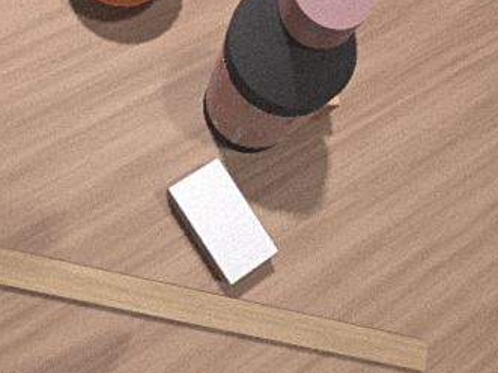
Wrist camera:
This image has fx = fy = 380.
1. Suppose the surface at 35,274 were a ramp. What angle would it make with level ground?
0 degrees
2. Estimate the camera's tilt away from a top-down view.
17 degrees
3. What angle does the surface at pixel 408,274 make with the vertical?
90 degrees
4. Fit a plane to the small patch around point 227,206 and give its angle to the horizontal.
0 degrees
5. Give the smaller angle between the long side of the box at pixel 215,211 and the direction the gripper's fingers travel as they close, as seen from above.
56 degrees
